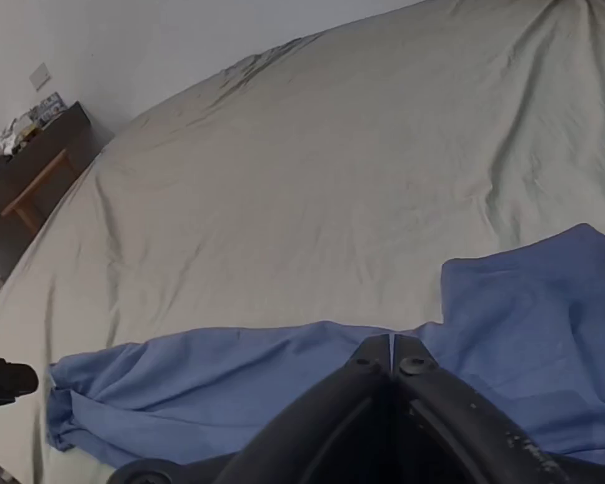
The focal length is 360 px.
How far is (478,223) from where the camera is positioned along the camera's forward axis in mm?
306

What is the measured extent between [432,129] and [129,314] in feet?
1.636

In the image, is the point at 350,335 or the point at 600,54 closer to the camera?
the point at 350,335

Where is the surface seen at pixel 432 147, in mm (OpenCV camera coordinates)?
(163, -119, 417)

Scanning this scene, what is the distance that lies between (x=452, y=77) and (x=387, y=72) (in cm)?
17.0

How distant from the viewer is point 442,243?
0.313 meters

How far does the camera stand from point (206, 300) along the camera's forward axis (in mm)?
418

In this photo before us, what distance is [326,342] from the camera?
0.926ft

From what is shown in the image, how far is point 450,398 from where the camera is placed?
0.071m

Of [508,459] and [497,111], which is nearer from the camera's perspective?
[508,459]

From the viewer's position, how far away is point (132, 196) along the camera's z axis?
794 millimetres

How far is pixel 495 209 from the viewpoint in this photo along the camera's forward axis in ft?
1.007

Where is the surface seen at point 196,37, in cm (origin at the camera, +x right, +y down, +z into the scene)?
(-49.6, -82.3, 131.4)

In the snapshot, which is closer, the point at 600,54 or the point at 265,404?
the point at 265,404

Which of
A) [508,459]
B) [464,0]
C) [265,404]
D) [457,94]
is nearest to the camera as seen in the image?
[508,459]

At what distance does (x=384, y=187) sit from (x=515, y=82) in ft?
0.944

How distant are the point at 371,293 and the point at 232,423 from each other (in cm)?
16.7

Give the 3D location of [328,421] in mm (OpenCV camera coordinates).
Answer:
(4, 38, 71)

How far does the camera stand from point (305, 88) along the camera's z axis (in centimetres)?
78.3

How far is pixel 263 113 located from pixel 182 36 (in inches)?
35.28

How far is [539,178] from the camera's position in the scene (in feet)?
0.989

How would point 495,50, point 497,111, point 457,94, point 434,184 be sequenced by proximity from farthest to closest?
point 495,50, point 457,94, point 497,111, point 434,184

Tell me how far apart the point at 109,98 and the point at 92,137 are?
0.297 m
